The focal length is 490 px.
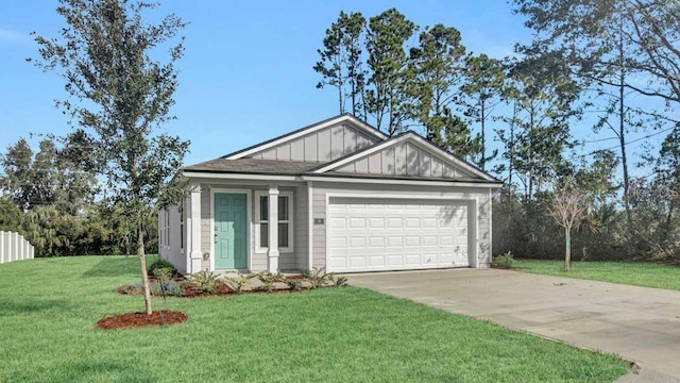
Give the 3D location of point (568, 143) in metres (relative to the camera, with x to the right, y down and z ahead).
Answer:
(11.24, -2.37, 23.91)

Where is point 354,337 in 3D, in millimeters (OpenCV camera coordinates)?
(176, 1789, 5965)

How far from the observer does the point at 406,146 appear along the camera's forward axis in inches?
576

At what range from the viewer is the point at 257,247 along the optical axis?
13.2 metres

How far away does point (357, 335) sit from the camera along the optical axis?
608cm

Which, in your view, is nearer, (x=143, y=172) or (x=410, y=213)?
(x=143, y=172)

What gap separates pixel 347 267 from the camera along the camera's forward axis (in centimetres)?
1338

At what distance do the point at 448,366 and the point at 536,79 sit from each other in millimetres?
19557

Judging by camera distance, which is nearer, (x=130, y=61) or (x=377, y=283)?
(x=130, y=61)

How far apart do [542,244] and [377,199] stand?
9.81 m

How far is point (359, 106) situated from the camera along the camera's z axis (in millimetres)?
27891

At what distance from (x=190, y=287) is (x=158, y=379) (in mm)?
5936

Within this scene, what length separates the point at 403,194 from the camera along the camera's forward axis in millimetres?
13977

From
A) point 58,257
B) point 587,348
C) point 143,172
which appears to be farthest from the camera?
point 58,257

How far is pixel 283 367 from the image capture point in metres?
4.84

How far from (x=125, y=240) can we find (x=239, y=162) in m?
6.96

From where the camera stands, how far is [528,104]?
78.2 feet

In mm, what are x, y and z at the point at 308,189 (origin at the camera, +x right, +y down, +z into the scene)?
(-832, -42, 12922)

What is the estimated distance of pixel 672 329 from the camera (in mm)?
6484

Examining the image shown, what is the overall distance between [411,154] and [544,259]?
8983 millimetres

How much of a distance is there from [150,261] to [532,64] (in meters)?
18.5

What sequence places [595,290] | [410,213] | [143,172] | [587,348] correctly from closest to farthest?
[587,348]
[143,172]
[595,290]
[410,213]

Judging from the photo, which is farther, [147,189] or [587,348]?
[147,189]
